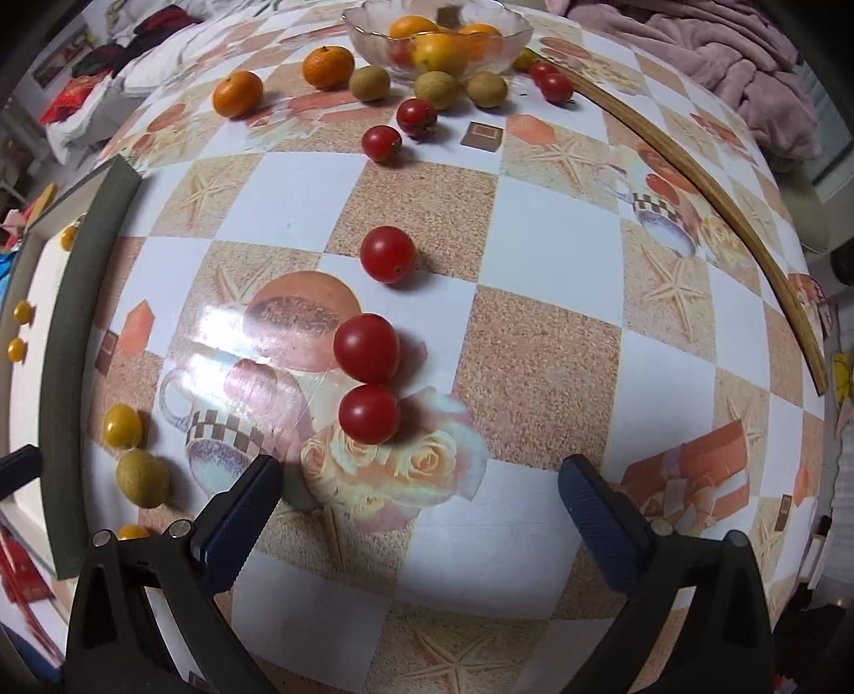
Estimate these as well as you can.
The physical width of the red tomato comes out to 20 mm.
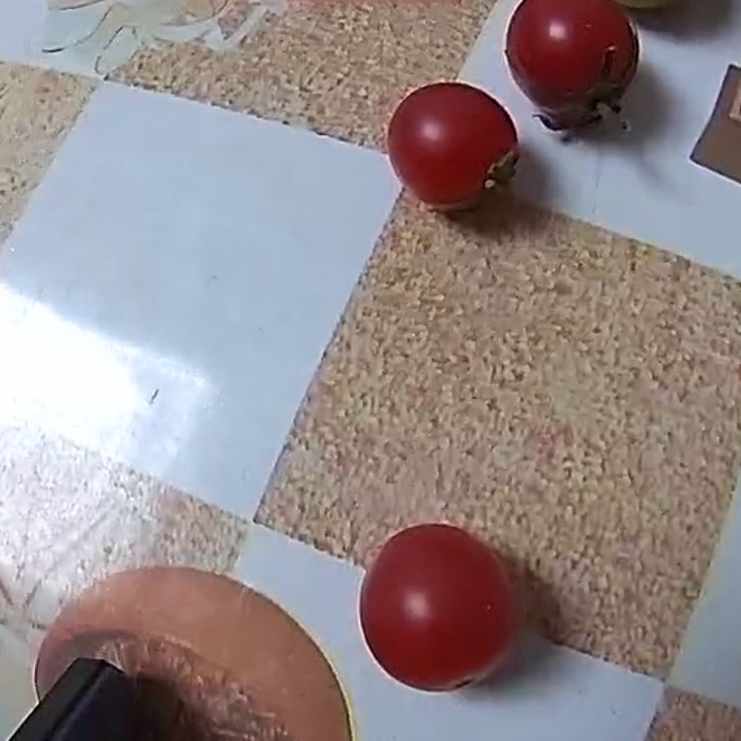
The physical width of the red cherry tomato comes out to 21 mm.
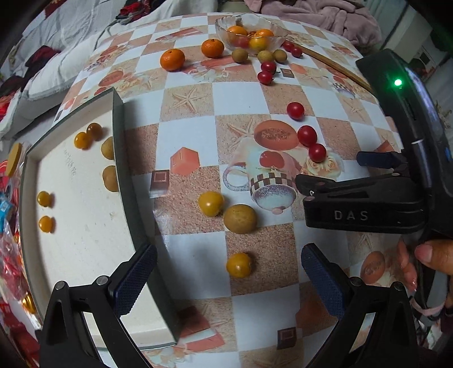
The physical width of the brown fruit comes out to 28 mm.
